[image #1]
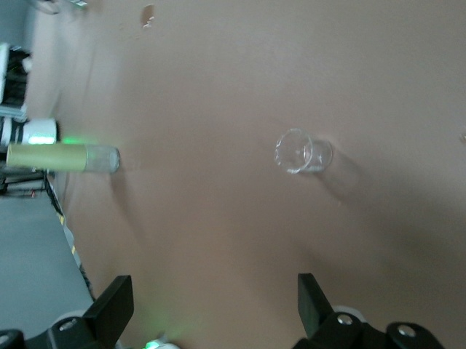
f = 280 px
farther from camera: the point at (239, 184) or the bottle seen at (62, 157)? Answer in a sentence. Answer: Of the point at (239, 184) and the bottle seen at (62, 157), the camera is farther from the bottle seen at (62, 157).
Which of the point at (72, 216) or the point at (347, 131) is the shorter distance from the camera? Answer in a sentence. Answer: Comparing the point at (72, 216) and the point at (347, 131), the smaller distance from the camera belongs to the point at (347, 131).
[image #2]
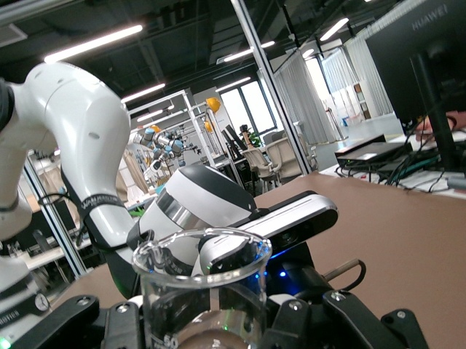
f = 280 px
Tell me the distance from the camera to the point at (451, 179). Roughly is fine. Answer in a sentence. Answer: Along the camera's viewing axis, the point at (451, 179) is 66 cm out.
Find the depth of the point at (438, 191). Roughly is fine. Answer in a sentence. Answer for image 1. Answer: From the lens, the point at (438, 191) is about 28 cm away.
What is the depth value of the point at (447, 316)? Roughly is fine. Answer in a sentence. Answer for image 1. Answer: The depth of the point at (447, 316) is 27 cm.
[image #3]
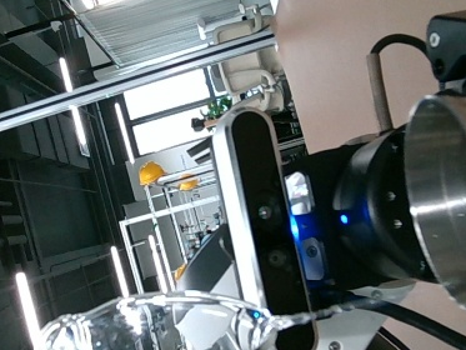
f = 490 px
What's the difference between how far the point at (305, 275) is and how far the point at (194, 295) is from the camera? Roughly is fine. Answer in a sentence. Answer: The camera's distance to the point at (305, 275) is greater than its distance to the point at (194, 295) by 7 cm.
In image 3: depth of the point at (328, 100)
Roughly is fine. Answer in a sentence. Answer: The estimated depth of the point at (328, 100) from the camera is 96 cm.
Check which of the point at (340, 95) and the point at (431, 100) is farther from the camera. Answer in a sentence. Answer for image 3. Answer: Depth comparison of the point at (340, 95) and the point at (431, 100): the farther is the point at (340, 95).
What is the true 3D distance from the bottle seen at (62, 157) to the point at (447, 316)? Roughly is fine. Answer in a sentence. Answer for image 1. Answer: The distance separating the bottle seen at (62, 157) and the point at (447, 316) is roughly 74 cm.
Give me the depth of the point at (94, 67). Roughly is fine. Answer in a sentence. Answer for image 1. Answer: The distance between the lens and the point at (94, 67) is 90 cm.
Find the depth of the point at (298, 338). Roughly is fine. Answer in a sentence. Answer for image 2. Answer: The depth of the point at (298, 338) is 9 cm.
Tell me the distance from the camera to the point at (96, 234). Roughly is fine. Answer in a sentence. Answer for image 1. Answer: The point at (96, 234) has a depth from the camera of 85 cm.
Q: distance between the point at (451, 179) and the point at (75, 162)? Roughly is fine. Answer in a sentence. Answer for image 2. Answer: The distance separating the point at (451, 179) and the point at (75, 162) is roughly 79 cm.
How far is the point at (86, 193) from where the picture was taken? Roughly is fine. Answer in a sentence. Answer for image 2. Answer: The point at (86, 193) has a depth from the camera of 40 cm.
